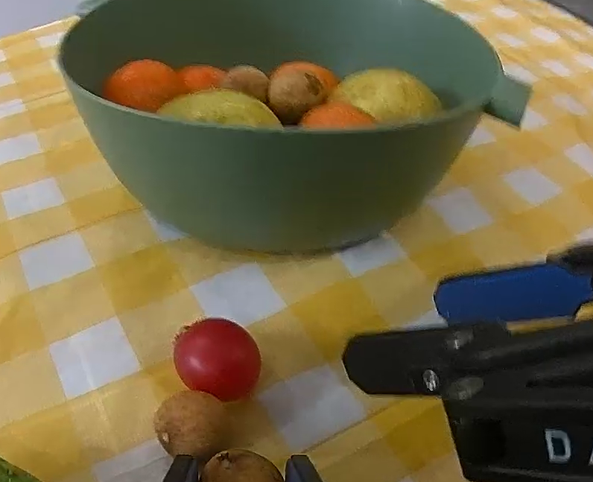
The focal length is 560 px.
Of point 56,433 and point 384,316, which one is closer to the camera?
point 56,433

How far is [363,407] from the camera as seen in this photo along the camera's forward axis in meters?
0.190

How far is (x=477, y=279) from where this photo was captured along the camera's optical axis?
6.76 inches

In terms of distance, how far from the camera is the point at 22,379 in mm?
187

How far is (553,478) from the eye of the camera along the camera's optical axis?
0.259 ft

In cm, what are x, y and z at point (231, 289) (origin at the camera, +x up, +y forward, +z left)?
(-2.0, 22.6, 2.7)

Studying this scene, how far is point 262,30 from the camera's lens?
1.064 ft

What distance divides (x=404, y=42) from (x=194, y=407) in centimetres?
23.4

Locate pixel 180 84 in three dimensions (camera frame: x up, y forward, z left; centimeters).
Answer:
(7.6, 25.6, 5.4)

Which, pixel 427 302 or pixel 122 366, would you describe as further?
pixel 427 302

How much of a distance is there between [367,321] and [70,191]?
6.45 inches

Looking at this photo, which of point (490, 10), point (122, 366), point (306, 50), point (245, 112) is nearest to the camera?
point (122, 366)

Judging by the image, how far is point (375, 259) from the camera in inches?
9.62

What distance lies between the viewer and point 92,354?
0.198 m

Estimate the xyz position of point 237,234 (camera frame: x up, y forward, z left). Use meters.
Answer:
(0.003, 0.217, 0.023)

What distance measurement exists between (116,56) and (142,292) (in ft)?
0.419

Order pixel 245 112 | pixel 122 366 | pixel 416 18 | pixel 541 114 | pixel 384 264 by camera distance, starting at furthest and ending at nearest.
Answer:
pixel 541 114
pixel 416 18
pixel 384 264
pixel 245 112
pixel 122 366

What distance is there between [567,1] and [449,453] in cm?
269.8

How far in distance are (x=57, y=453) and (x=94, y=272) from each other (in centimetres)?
8.5

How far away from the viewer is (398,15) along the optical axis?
0.978ft

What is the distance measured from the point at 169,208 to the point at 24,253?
7.8 centimetres

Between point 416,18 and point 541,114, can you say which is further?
point 541,114

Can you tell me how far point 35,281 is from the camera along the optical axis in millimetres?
223
